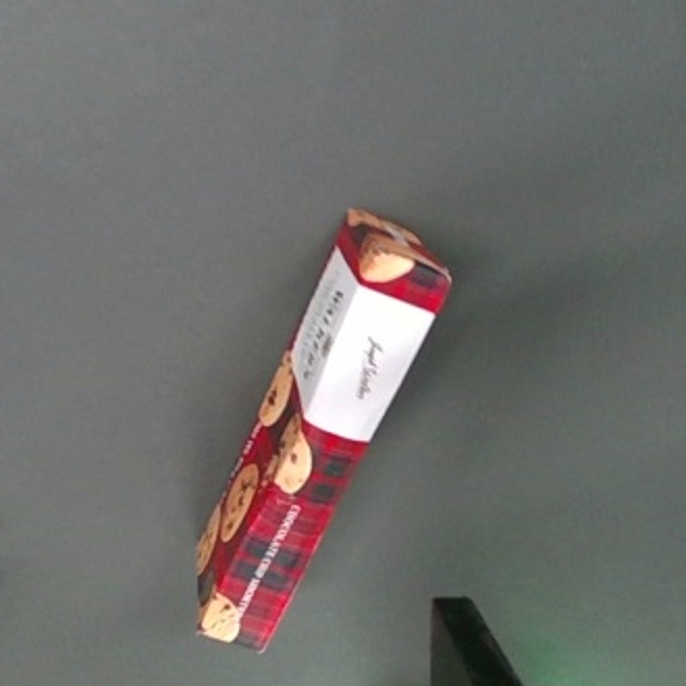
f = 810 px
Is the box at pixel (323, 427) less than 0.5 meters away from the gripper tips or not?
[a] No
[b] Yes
b

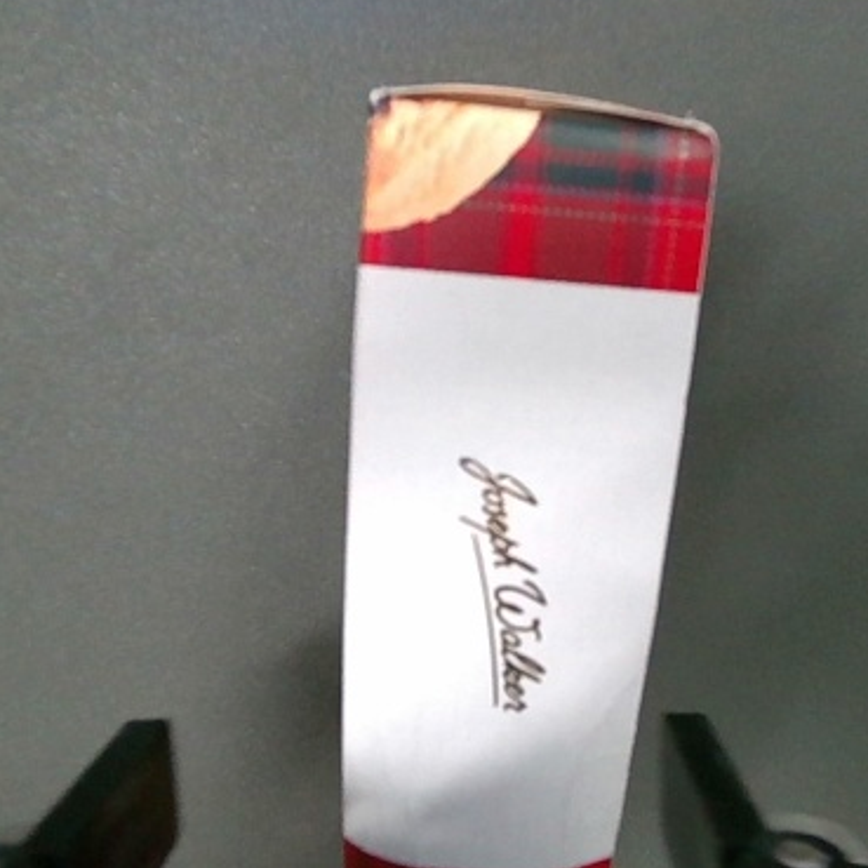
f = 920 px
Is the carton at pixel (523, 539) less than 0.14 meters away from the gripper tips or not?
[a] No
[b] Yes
b

